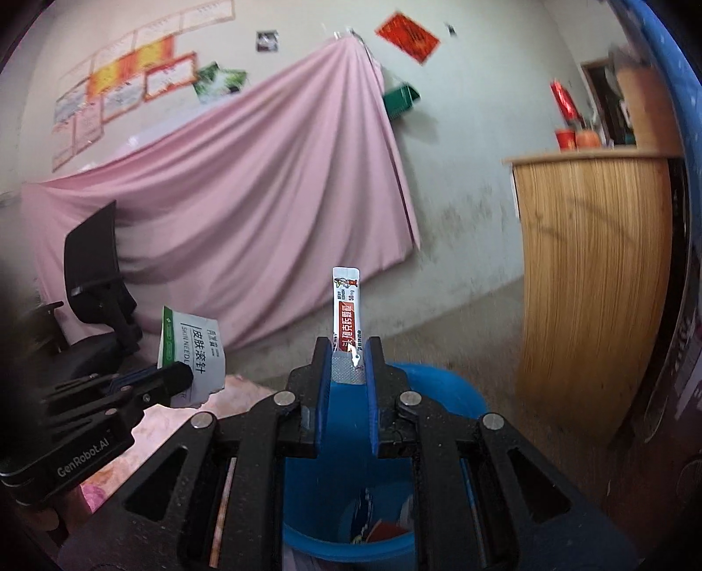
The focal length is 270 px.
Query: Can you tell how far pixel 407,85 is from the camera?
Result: 93.3cm from the camera.
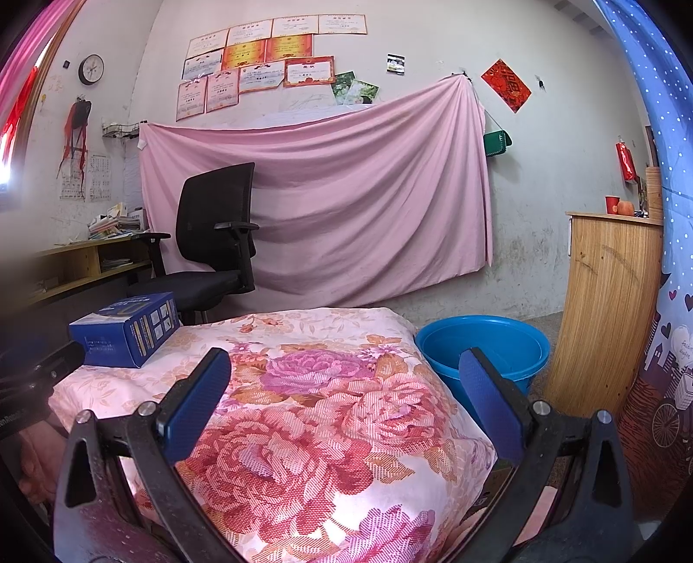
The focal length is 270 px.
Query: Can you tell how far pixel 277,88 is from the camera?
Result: 115.6cm from the camera.
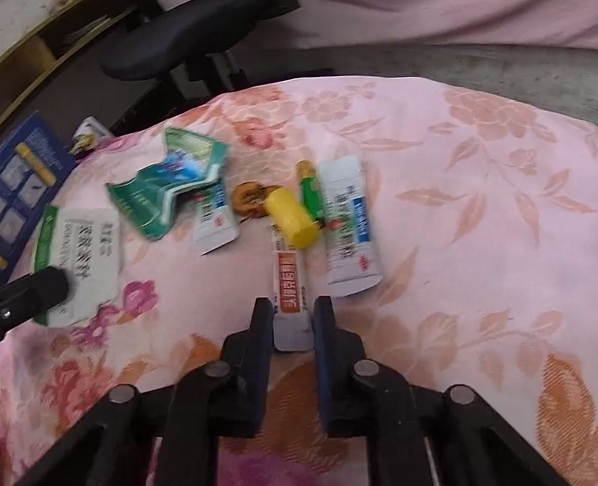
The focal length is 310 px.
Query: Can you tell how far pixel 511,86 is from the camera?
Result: 74.0cm from the camera.
